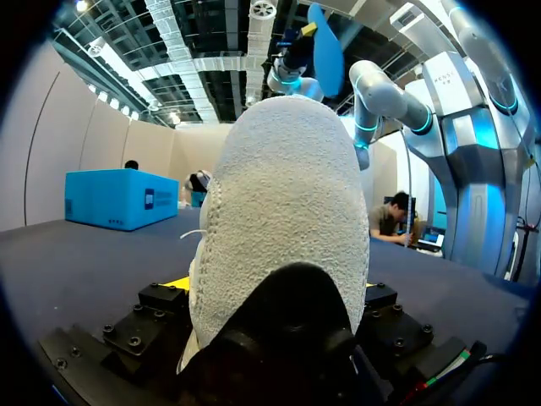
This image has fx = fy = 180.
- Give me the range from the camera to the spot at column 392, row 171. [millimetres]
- 2368 mm
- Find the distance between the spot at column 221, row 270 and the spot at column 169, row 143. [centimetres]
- 290.3 cm
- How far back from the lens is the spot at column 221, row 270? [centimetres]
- 6.3 cm
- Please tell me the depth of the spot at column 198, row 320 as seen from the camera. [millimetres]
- 61 mm
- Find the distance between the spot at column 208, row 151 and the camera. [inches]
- 93.0 in
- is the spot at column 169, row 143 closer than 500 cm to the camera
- yes
